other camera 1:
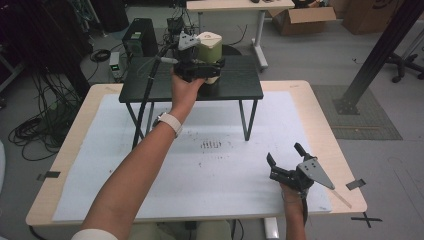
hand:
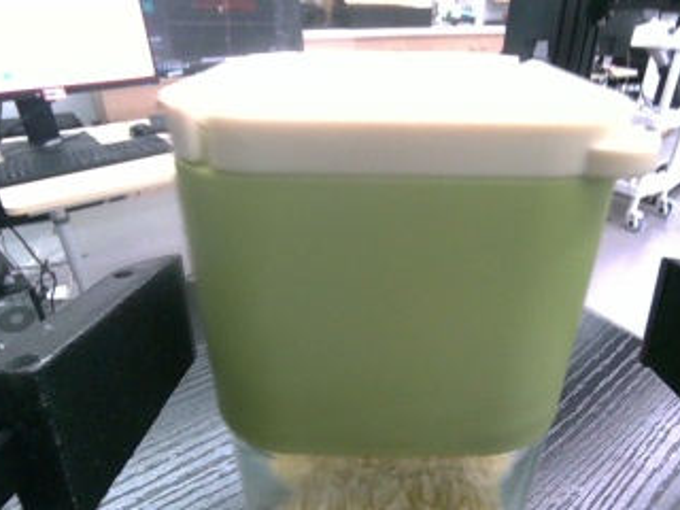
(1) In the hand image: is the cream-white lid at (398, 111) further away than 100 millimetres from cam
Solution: no
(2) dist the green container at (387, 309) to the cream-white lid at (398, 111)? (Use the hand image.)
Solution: ~24 millimetres
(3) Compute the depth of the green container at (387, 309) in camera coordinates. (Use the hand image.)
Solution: ~59 millimetres
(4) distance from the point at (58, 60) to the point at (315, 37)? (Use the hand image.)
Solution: ~1390 millimetres
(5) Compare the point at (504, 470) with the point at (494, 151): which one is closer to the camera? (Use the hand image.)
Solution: the point at (494, 151)
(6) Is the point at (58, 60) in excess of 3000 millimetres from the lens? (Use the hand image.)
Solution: no
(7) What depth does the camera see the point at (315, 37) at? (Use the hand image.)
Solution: ~2308 millimetres
